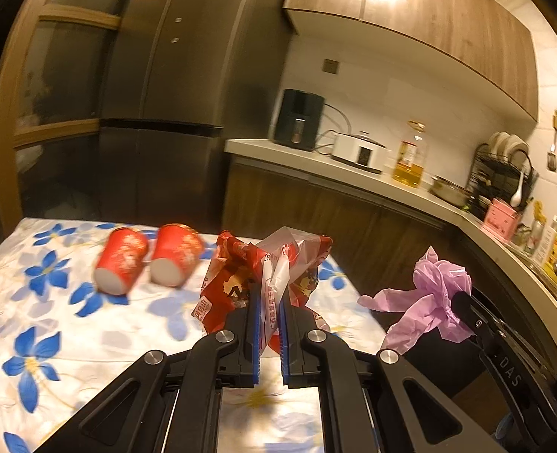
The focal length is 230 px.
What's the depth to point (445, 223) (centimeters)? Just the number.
75.7
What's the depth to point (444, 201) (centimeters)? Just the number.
98.9
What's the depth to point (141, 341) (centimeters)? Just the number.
20.1
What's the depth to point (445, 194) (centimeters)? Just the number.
100.2
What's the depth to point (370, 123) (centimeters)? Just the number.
117.6
